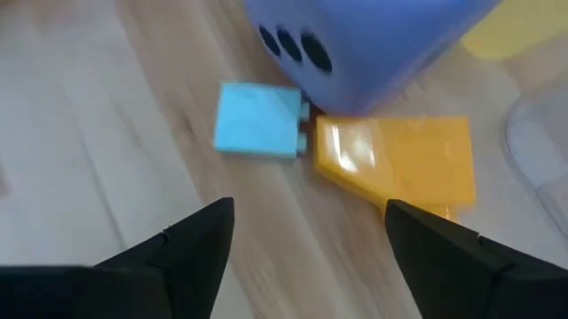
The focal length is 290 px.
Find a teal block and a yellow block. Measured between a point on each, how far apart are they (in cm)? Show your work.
Teal block: pixel (259, 113), depth ≈ 13.6 cm
Yellow block: pixel (399, 159), depth ≈ 11.7 cm
Difference in the image plane ≈ 6.2 cm
Depth difference = 13.6 − 11.7 = 1.9 cm
Total distance = √(difference in the image plane² + depth difference²) = √(6.2² + 1.9²) = 6.5 cm
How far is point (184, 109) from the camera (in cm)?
15.4
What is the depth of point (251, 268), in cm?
14.1
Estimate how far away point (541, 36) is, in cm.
15.6
